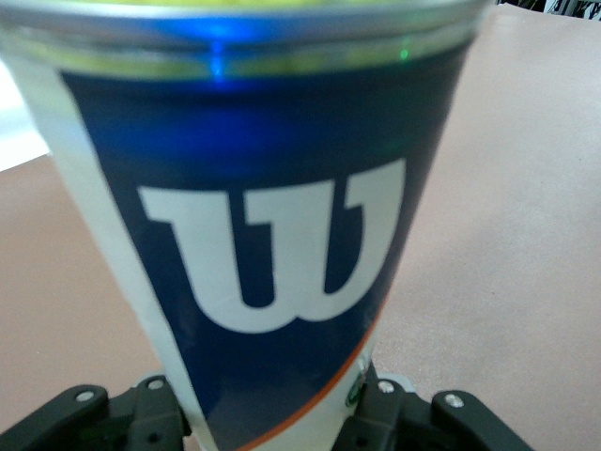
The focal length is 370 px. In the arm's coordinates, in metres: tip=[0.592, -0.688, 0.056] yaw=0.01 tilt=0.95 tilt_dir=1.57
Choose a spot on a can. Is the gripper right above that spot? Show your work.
Can: at (271, 236)
Where the gripper would land: (285, 418)
Offset right in the picture ≈ 0.005 m (measured in the arm's xy plane; from this camera angle, the point appears left of the landing spot)
Offset up in the picture ≈ -0.032 m (measured in the arm's xy plane; from this camera angle, the point appears above the landing spot)
Picture right, in the arm's axes = (cos(yaw), sin(yaw)) = (cos(0.01), sin(0.01)) = (1.000, 0.010)
Picture up, in the arm's axes = (-sin(yaw), cos(yaw)) = (-0.010, 1.000)
Move = offset right × picture right + offset up × picture up = 0.005 × (1.000, 0.010) + (-0.032) × (-0.010, 1.000) = (0.005, -0.032) m
New position = tip + move = (0.592, -0.688) + (0.005, -0.032) = (0.597, -0.720) m
Length of the move = √(0.005² + (-0.032)²) = 0.032 m
Lined up (within 0.02 m)? 0.032 ≥ 0.02, so no
